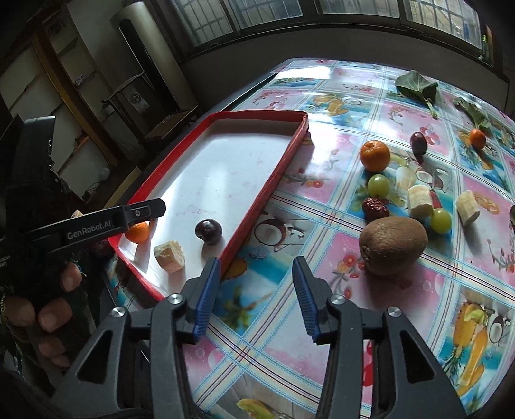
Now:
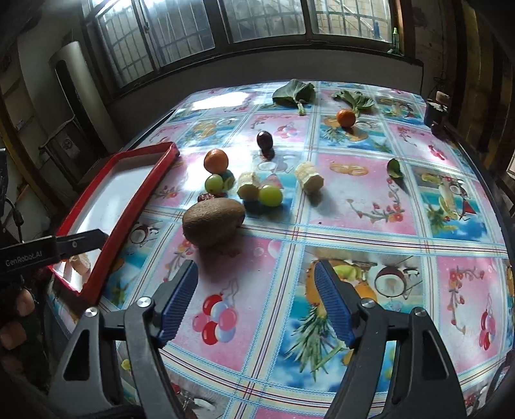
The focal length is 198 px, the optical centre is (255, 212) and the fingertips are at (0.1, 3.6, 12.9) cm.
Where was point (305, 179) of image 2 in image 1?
[470, 212]
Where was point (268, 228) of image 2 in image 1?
[435, 259]
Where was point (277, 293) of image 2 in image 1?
[435, 333]
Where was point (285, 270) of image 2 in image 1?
[445, 310]
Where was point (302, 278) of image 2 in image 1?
[454, 320]
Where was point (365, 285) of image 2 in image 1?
[485, 330]
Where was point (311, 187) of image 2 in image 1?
[469, 220]
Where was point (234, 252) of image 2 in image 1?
[405, 283]
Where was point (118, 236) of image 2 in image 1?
[245, 230]
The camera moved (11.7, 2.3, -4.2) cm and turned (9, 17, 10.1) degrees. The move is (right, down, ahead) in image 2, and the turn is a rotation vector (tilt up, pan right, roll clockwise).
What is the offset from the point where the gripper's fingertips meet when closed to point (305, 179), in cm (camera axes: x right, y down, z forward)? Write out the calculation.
Match in image 1: (470, 212)
Lens distortion: too large to triangulate
Depth ≈ 20.5 cm
Right of the camera ≈ 5.4 cm
Down from the camera ≈ -3.6 cm
Offset = (right, down, depth) - fingertips = (5.4, -3.6, 20.5) - (0.1, 3.6, 12.9) = (5.3, -7.2, 7.6) cm
Is that point where the fingertips would close? no
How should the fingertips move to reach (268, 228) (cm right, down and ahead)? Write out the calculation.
Match in image 1: (435, 259)
Lens distortion: too large to triangulate
Depth ≈ 20.0 cm
Right of the camera = (x - centre x) * depth / focal length = (268 - 255) * 20.0 / 198 = 1.3 cm
Down from the camera = (y - centre y) * depth / focal length = (228 - 212) * 20.0 / 198 = 1.6 cm
Offset = (right, down, depth) - fingertips = (1.3, 1.6, 20.0) - (0.1, 3.6, 12.9) = (1.2, -2.0, 7.1) cm
Is that point where the fingertips would close? no
